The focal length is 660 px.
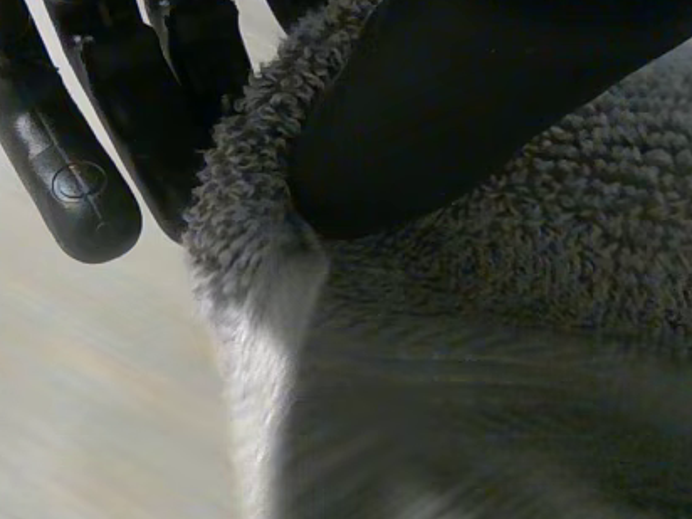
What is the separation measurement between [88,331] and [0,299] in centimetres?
7.8

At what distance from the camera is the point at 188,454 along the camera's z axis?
0.54m

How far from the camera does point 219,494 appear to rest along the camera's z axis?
0.54 m

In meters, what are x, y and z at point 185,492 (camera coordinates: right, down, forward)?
(-0.133, 0.194, 0.536)

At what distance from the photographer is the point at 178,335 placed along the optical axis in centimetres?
54.7

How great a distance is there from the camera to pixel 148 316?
0.54 metres

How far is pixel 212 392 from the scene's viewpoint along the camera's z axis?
21.57 inches

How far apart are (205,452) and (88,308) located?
156 mm

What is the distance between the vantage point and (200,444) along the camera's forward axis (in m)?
0.54

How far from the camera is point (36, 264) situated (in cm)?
53.0

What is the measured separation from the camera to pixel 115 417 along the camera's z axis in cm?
53.0

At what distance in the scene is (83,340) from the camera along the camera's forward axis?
1.744 ft

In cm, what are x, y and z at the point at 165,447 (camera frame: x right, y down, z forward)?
(-15.0, 15.7, 53.6)

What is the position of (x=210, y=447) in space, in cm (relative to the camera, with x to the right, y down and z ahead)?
(-11.3, 15.7, 54.3)
